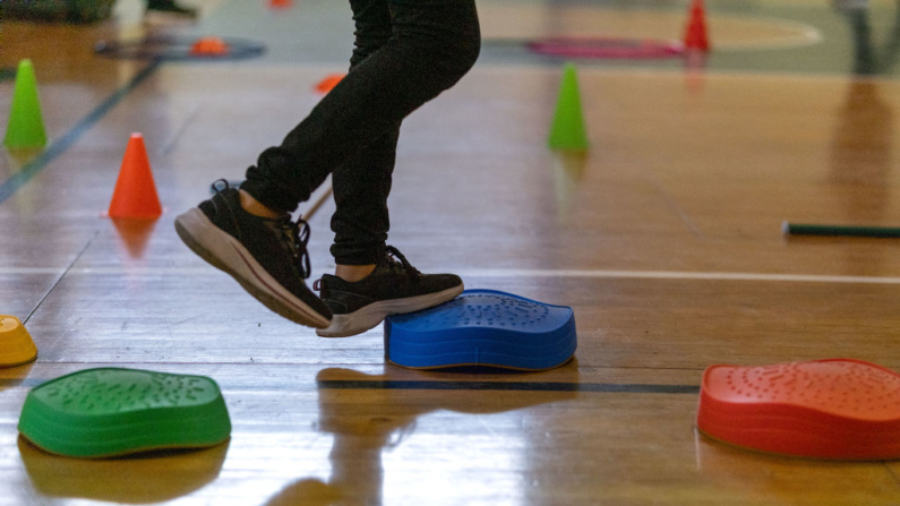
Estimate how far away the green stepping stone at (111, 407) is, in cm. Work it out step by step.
Edge pixels: (17, 425), (227, 406)
Real span ~ 28.8 cm
Span in pixels = sqrt((227 - 17)**2 + (425 - 406)**2) = 211 px
Focal length ~ 1880 px
Distance = focal length * real span / span in pixels = 1880 * 28.8 / 211 = 256.6 cm
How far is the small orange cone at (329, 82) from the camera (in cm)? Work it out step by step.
Edge pixels: (318, 92), (341, 73)
Real span ~ 13.9 cm
Span in pixels = sqrt((341 - 318)**2 + (92 - 73)**2) = 30 px
Distance = focal length * real span / span in pixels = 1880 * 13.9 / 30 = 871.1 cm
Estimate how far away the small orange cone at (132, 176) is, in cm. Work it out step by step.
Edge pixels: (140, 132), (116, 219)
Real span ~ 24.5 cm
Span in pixels = sqrt((140 - 116)**2 + (219 - 132)**2) = 90 px
Distance = focal length * real span / span in pixels = 1880 * 24.5 / 90 = 511.8 cm
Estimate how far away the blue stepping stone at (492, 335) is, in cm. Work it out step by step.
Edge pixels: (384, 328), (577, 331)
Real span ~ 32.8 cm
Span in pixels = sqrt((577 - 384)**2 + (331 - 328)**2) = 193 px
Distance = focal length * real span / span in pixels = 1880 * 32.8 / 193 = 319.5 cm
